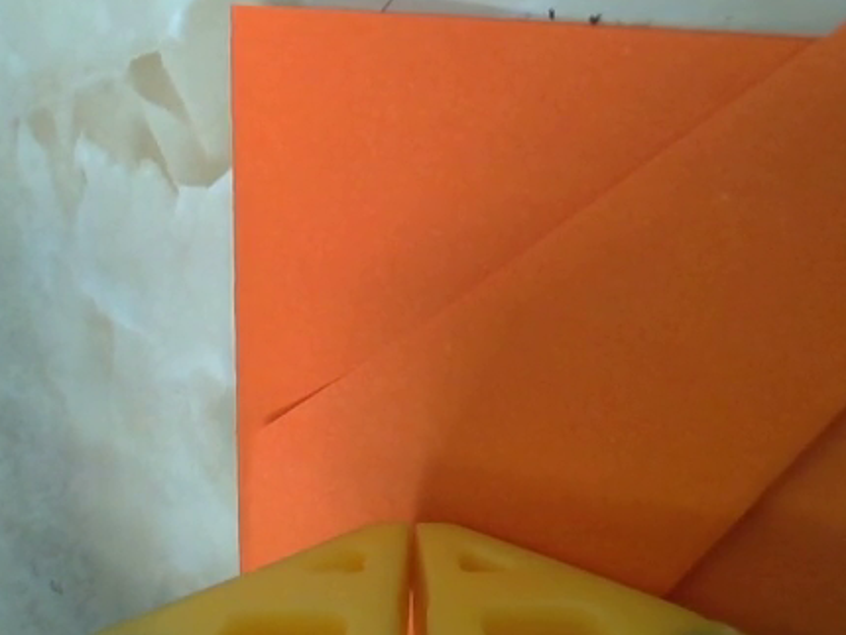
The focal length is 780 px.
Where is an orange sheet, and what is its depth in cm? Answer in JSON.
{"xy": [595, 413], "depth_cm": 7.4}
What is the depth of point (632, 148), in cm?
6.8
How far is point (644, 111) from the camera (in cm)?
6.6
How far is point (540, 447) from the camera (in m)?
0.079
